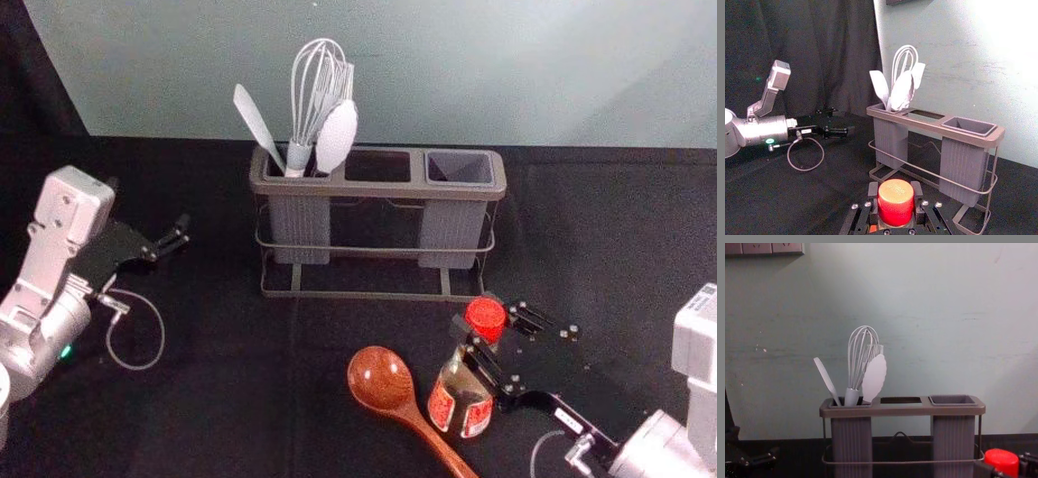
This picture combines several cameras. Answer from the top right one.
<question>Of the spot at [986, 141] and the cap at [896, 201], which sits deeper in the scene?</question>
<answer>the spot at [986, 141]</answer>
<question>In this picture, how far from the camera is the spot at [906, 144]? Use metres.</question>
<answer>~0.39 metres</answer>
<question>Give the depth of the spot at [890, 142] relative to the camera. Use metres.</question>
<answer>~0.38 metres</answer>
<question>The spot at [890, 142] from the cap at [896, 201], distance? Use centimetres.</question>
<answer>~24 centimetres</answer>
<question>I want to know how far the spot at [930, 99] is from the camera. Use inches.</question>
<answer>~36 inches</answer>
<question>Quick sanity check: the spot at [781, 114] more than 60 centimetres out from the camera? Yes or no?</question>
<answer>yes</answer>
